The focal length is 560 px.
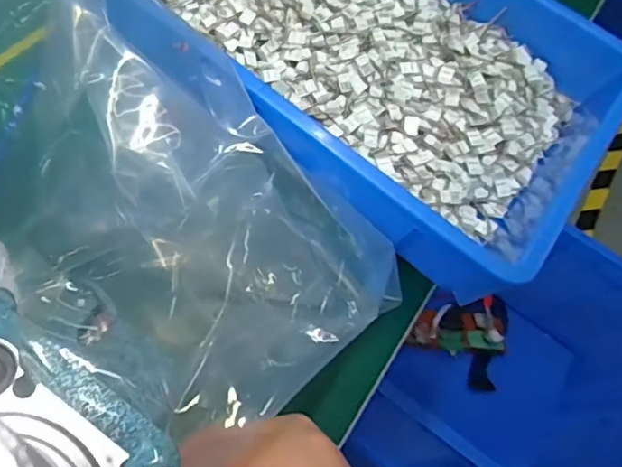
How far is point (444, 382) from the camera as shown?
1.023 metres

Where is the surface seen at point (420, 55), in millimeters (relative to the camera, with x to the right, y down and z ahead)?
(93, -163, 526)

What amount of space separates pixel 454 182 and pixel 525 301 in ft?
2.262

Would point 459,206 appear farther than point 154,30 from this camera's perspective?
Yes

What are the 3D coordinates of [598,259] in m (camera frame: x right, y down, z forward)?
(0.423, 0.031, 0.990)

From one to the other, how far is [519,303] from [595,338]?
0.389 ft

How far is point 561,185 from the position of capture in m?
0.511

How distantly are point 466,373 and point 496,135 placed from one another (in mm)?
612

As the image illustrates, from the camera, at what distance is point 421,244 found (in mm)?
423

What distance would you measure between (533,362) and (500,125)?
0.752 m

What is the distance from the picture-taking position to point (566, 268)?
104.4 centimetres

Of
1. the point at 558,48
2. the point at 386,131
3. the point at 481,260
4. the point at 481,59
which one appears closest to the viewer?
the point at 481,260

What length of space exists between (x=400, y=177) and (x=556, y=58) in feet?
0.862

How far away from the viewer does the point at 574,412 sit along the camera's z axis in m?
1.180

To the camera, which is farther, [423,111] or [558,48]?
[558,48]

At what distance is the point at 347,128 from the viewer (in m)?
0.478

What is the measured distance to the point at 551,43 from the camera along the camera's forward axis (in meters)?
0.613

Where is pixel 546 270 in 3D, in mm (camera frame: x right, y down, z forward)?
(378, 53, 1067)

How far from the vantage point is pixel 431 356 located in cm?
102.2

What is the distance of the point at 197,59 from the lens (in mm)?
409

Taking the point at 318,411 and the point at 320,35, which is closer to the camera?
the point at 318,411

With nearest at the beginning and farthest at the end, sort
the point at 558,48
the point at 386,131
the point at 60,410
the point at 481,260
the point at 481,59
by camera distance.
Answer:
the point at 60,410 < the point at 481,260 < the point at 386,131 < the point at 481,59 < the point at 558,48

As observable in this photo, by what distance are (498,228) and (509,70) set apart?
15.4 centimetres
